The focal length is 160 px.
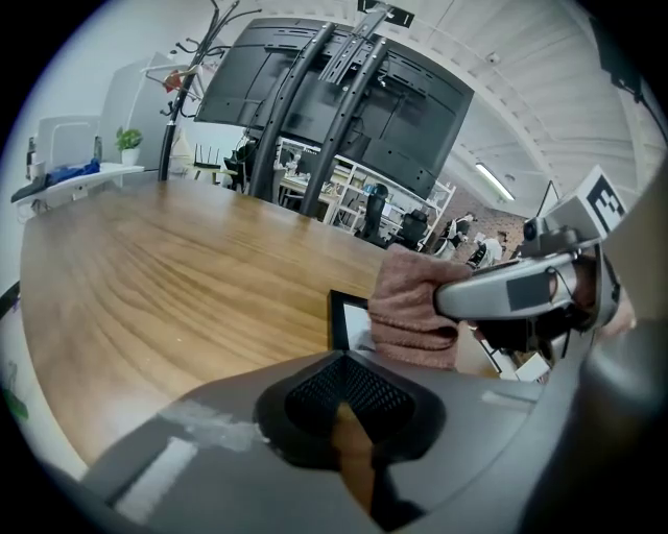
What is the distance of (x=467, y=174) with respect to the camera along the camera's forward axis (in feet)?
8.102

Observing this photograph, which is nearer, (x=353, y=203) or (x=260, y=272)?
(x=260, y=272)

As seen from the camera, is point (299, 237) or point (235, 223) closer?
point (235, 223)

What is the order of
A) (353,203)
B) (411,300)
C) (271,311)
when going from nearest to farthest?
(411,300), (271,311), (353,203)

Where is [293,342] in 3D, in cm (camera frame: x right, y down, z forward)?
(-3.5, 5.8, 12.0)

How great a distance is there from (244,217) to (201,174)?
5.857ft

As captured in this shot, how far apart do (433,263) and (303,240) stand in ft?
0.854

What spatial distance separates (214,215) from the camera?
259 millimetres

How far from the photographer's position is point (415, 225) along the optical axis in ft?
8.635

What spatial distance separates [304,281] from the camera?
0.655 feet

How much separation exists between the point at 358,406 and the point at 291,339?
0.072 meters

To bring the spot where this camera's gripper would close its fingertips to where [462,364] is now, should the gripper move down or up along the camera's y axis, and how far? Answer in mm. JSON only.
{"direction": "down", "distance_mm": 80}

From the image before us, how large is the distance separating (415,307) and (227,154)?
2834 mm

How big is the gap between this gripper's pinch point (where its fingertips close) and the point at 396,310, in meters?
0.043

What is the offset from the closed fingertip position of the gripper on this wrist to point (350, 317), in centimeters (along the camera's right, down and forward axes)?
(0.6, -0.6, 4.8)

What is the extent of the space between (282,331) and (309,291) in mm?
67

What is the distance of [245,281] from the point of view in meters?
0.156

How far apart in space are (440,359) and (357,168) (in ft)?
10.541

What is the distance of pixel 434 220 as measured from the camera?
2.775 meters

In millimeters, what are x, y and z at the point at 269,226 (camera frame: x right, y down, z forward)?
(-140, -95, 310)

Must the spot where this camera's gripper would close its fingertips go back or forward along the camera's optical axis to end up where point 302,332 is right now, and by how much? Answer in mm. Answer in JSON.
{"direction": "forward", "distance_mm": 23}

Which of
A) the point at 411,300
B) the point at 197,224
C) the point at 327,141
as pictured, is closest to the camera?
the point at 411,300

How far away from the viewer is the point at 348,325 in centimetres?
15.1

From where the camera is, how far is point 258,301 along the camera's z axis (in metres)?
0.140

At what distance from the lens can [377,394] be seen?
6.5 centimetres

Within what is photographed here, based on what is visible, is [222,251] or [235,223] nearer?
[222,251]

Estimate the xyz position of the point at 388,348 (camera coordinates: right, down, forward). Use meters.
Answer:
(0.037, 0.055, 0.103)
